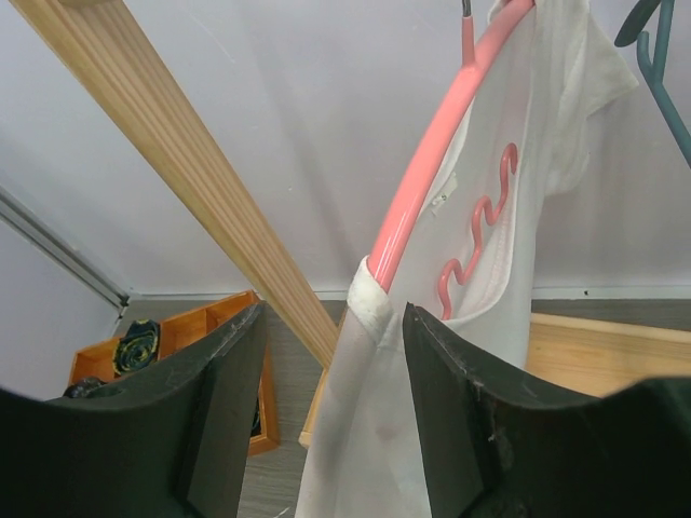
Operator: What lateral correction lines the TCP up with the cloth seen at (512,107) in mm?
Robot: Right by 98 mm.
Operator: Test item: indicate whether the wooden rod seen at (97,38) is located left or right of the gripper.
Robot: Left.
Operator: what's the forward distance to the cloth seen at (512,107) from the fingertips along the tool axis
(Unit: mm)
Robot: 135 mm.
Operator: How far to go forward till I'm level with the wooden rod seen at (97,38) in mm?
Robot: 141 mm.
